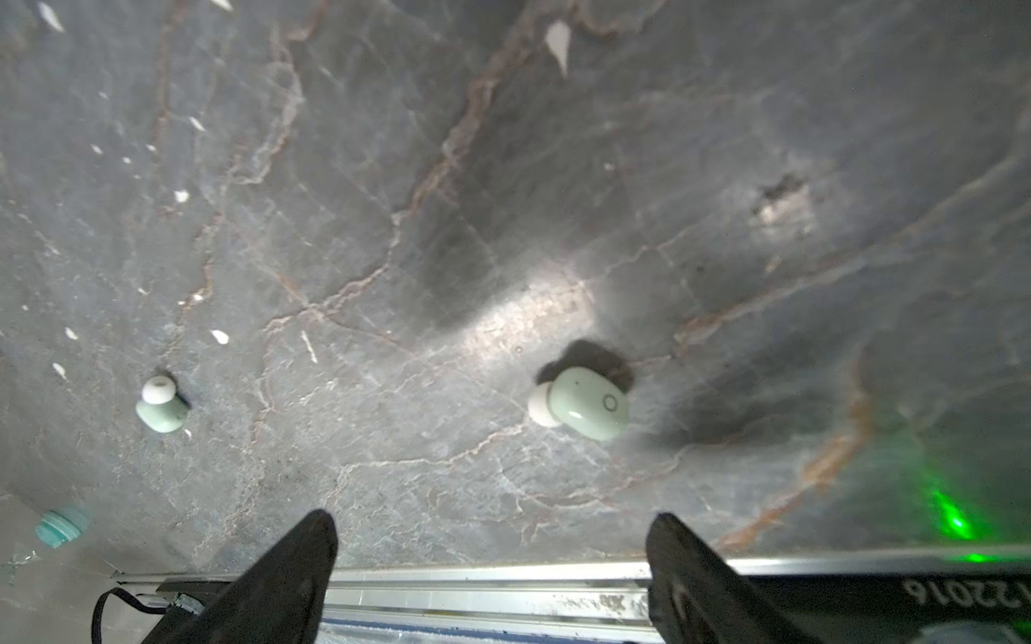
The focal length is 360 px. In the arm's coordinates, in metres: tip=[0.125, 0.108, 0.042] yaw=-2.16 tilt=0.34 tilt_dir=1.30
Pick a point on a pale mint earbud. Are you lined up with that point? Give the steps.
Pale mint earbud: pixel (581, 401)
Spot straight below the gripper: (523, 425)
Gap right in the image ≈ 0.017 m
Gap up in the image ≈ 0.027 m
Image right, in the arm's axes = (cos(yaw), sin(yaw)) = (cos(-2.16), sin(-2.16)) = (-0.556, -0.831)
Image up, in the arm's axes = (-sin(yaw), cos(yaw)) = (0.831, -0.556)
Move = gap right * image right + gap up * image up = 0.017 * (-0.556, -0.831) + 0.027 * (0.831, -0.556) = (0.013, -0.029) m
New position = tip + move = (0.125, 0.108) + (0.013, -0.029) = (0.138, 0.079) m
Distance to move = sqrt(0.013^2 + (-0.029)^2) = 0.032 m
Lined up (within 0.02 m)? 0.032 >= 0.02, so no
